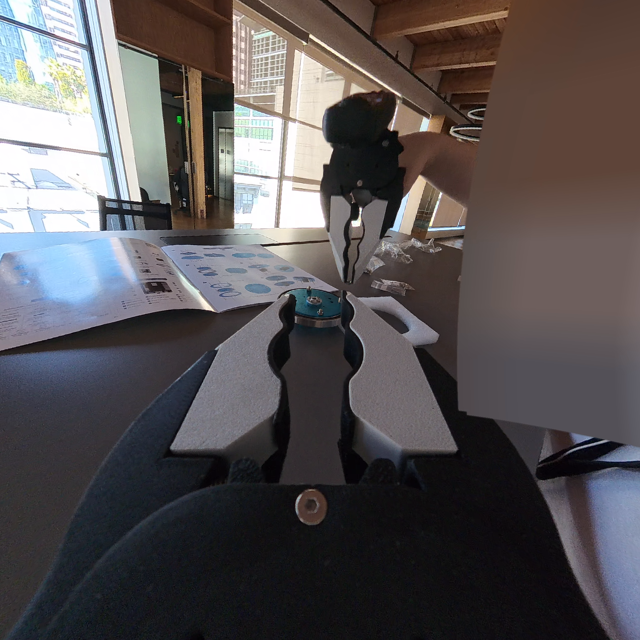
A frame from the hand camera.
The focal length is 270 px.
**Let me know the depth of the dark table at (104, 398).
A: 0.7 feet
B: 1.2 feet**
A: 0.7 feet

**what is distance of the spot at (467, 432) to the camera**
0.2 feet

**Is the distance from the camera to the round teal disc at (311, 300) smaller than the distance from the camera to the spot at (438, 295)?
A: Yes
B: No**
A: Yes

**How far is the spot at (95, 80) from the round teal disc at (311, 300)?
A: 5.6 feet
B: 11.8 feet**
B: 11.8 feet

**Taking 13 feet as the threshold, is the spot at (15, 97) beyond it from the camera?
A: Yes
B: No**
B: No

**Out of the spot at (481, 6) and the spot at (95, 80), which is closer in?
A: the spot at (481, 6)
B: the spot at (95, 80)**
B: the spot at (95, 80)

